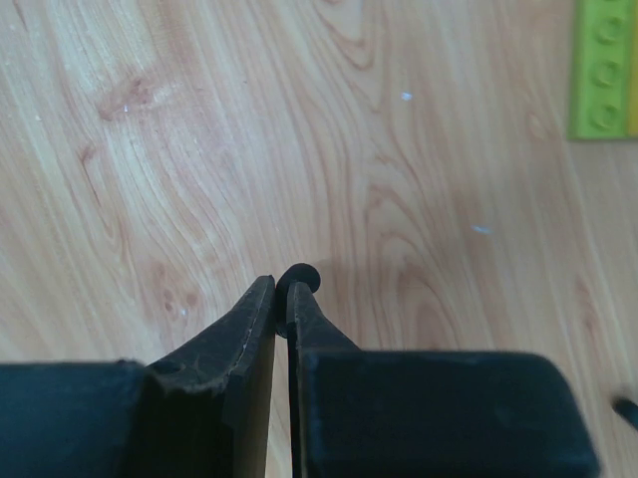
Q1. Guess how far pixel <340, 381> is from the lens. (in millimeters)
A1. That's 33 millimeters.

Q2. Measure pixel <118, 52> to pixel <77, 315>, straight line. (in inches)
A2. The distance is about 4.7 inches.

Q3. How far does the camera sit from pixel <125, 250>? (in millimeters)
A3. Roughly 187 millimeters.

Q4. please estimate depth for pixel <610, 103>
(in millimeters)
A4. 167 millimeters.

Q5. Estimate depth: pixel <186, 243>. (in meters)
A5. 0.186 meters.

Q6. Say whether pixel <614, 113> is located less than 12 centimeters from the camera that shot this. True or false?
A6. False.

